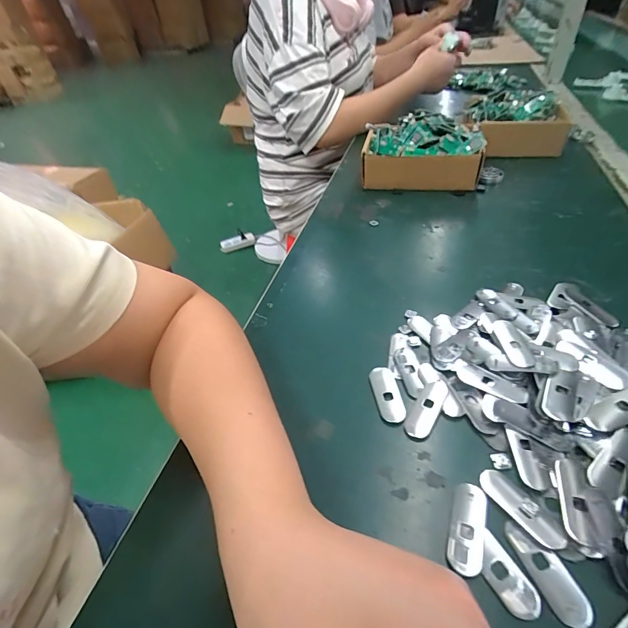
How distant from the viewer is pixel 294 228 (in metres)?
0.977

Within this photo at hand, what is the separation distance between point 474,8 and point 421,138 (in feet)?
5.011

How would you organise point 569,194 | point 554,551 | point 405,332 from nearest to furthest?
point 554,551 < point 405,332 < point 569,194

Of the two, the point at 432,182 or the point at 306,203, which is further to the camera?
the point at 306,203

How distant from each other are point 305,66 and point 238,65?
0.682 meters

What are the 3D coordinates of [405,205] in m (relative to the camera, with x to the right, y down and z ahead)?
(0.130, -0.154, 0.519)

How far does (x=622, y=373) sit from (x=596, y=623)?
163 mm

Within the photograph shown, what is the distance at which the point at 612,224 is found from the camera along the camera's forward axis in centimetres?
42.7

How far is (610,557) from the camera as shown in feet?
0.642

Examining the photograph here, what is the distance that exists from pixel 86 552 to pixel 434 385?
1.030ft

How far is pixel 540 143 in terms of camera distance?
566 millimetres

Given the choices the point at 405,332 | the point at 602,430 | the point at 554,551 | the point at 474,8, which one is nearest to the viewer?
the point at 554,551

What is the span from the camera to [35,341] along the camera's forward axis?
20.2cm

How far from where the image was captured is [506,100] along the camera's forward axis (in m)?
0.598

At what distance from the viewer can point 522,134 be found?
1.850 feet

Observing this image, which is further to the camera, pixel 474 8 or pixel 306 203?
pixel 474 8

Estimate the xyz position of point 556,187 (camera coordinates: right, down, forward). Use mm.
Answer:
(341, -178, 518)

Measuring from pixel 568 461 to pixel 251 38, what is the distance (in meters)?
0.886

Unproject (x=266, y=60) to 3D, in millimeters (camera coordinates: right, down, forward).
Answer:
(-92, -495, 716)

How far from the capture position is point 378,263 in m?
0.422

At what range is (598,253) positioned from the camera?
0.387 meters

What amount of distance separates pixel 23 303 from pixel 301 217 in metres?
0.794

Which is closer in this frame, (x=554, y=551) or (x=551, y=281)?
(x=554, y=551)
